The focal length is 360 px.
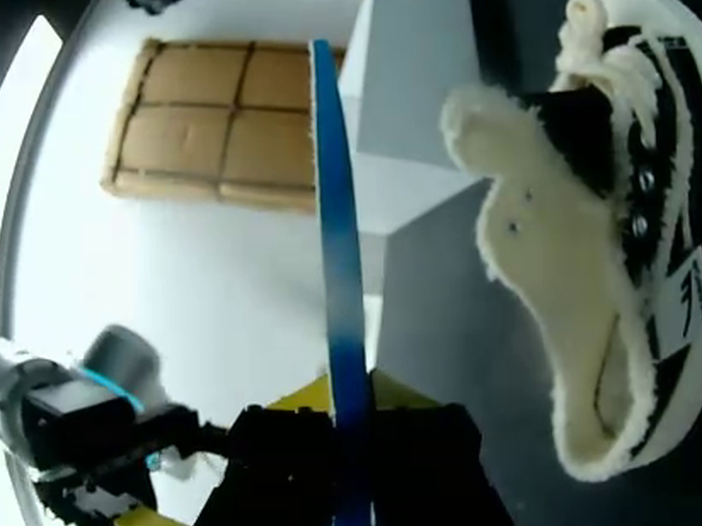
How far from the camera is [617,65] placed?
0.097m

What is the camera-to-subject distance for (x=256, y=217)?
1523 mm

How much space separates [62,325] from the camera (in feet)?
4.317

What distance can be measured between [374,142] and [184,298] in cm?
136.1

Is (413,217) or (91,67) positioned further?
(91,67)

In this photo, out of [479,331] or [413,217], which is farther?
[413,217]

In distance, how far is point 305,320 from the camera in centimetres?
152.5

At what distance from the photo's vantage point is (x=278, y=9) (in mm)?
1578

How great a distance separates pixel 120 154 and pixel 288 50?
916 mm

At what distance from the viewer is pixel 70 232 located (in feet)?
4.452

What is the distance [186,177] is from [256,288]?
0.556m

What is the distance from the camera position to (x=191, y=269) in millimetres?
1464

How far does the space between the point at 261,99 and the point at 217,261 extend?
73.1 cm

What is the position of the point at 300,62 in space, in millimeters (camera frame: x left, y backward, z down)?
(235, -1470, -921)

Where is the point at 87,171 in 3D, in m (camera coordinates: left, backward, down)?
(1.293, -1.387, -0.432)

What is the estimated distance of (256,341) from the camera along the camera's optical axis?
58.54 inches

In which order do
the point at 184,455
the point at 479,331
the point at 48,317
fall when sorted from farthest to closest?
the point at 48,317
the point at 479,331
the point at 184,455
